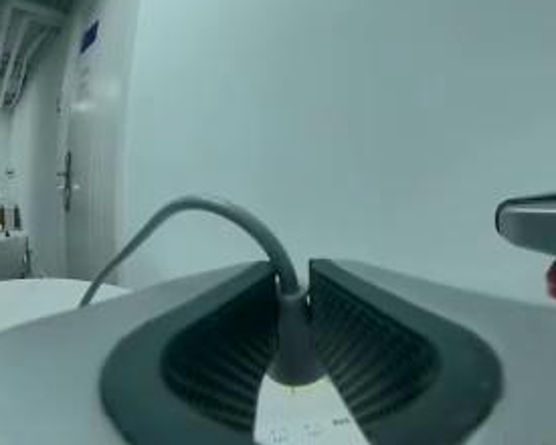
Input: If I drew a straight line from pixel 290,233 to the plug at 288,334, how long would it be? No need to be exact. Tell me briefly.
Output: It comes to 427 mm.
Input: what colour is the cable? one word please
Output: grey
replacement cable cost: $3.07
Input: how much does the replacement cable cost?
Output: the replacement cable costs $3.07.
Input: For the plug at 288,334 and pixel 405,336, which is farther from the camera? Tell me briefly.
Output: I think the plug at 288,334.
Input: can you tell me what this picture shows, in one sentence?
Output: a gripper with two dark, ridged pads is around a plug with a cable attached, in front of a plain pale wall with a door off to the left.
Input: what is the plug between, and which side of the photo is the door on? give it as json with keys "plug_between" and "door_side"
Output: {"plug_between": "the two gripper pads", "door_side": "left"}
